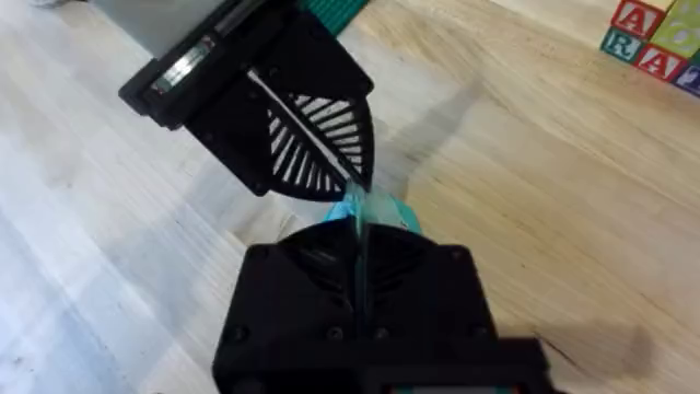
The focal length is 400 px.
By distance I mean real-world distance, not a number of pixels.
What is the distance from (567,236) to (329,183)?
18.3 cm

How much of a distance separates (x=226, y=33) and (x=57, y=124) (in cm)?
35.8

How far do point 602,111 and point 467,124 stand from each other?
106 millimetres

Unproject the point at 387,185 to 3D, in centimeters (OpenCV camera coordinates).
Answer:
(2.8, -0.4, 33.5)

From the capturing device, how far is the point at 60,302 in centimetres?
35.3

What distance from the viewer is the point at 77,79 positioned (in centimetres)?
44.8

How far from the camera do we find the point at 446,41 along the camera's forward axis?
0.38 m

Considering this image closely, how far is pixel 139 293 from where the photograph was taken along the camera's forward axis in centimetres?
34.2

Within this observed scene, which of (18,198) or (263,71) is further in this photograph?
(18,198)

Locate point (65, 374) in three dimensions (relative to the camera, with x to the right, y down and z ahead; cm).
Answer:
(-23.8, 15.2, 32.9)

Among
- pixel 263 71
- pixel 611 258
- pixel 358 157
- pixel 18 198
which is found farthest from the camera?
pixel 18 198

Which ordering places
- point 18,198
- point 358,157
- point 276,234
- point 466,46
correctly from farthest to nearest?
point 18,198
point 466,46
point 276,234
point 358,157

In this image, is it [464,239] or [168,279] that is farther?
[168,279]

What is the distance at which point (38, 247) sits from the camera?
1.237 ft

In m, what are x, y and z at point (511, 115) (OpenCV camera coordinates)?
(0.132, -0.063, 0.337)

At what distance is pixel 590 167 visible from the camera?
310 millimetres

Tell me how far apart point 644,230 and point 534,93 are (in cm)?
13.5

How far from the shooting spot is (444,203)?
321 millimetres

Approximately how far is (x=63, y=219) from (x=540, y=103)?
44.9 centimetres

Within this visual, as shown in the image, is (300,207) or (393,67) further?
(393,67)

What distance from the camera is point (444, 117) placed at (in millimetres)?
348

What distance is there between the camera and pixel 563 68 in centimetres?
34.4

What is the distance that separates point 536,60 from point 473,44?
0.189 ft
